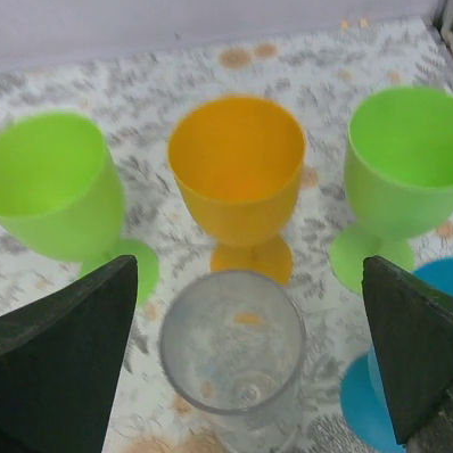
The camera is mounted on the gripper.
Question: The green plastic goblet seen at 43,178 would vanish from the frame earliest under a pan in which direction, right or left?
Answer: right

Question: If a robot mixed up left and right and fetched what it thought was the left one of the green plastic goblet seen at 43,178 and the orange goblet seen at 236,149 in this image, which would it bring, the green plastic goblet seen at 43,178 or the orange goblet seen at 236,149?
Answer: the orange goblet

